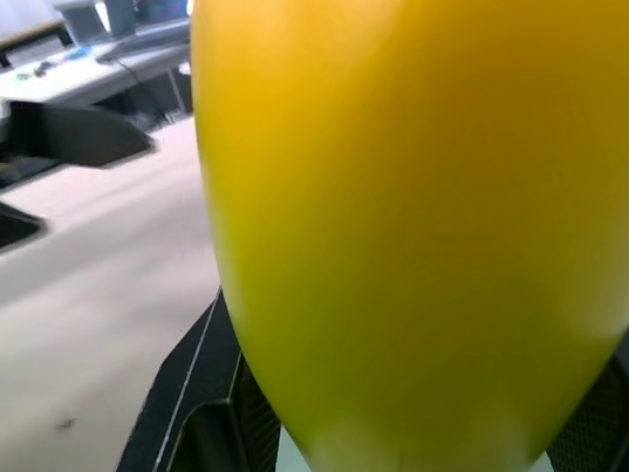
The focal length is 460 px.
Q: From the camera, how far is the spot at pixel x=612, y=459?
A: Looks like 60 mm.
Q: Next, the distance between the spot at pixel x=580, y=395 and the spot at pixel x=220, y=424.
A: Somewhere around 49 mm.
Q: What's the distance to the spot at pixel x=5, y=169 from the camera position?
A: The spot at pixel x=5, y=169 sits about 217 mm away.
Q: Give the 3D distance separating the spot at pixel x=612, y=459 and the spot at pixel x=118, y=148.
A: It's about 233 mm.
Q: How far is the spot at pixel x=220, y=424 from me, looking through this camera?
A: Maybe 61 mm.
